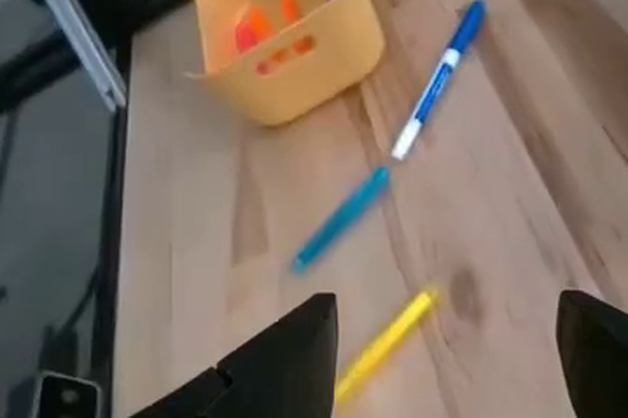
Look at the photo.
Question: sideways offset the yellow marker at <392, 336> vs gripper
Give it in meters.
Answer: 0.015 meters to the left

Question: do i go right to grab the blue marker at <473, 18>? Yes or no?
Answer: Yes

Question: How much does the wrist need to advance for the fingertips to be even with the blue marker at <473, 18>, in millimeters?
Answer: 335 millimeters

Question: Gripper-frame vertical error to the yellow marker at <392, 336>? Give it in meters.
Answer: 0.116 meters down

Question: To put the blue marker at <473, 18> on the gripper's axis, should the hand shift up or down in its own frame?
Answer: Up

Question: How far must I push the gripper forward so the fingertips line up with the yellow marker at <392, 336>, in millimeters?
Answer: 173 millimeters

